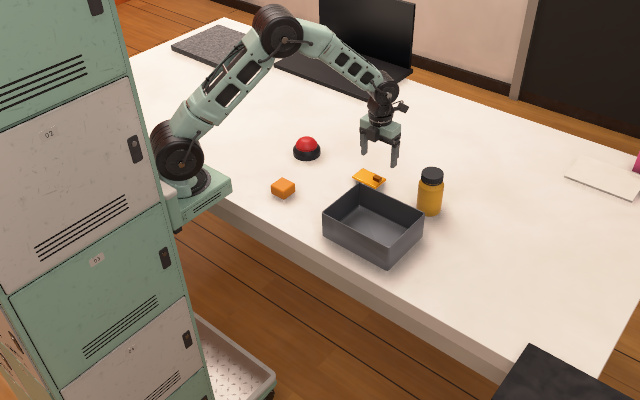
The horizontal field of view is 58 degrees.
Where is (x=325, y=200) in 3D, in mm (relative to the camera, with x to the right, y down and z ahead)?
(16, 1, 1707)

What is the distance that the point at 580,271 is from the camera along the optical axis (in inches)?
57.59

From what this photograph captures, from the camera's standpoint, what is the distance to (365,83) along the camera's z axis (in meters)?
1.498

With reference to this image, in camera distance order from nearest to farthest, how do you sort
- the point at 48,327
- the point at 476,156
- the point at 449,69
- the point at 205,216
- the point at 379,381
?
the point at 48,327 → the point at 476,156 → the point at 379,381 → the point at 205,216 → the point at 449,69

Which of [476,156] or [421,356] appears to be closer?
[476,156]

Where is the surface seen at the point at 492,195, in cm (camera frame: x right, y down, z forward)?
(50.6, -1.3, 170.4)

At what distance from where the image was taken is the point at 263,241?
1.711m

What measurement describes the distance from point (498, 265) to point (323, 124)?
2.705ft

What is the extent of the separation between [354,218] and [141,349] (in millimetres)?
655

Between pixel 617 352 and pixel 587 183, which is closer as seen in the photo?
pixel 587 183

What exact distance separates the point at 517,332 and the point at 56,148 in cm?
103.7

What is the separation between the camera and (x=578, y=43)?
3.262 meters

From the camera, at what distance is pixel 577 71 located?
3.346 m

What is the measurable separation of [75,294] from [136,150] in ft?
1.039

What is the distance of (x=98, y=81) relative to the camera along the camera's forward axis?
101.7 centimetres

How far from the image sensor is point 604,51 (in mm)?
3192

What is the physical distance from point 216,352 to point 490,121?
126.2cm

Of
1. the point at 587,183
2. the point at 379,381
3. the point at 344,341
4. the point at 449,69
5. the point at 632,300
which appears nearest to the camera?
the point at 632,300

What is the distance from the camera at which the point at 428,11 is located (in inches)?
150.06

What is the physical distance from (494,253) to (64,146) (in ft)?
3.479

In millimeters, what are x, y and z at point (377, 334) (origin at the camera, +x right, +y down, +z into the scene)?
(229, 535, 2310)

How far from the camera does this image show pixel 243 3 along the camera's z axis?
4.902m

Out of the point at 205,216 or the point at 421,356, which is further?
the point at 205,216
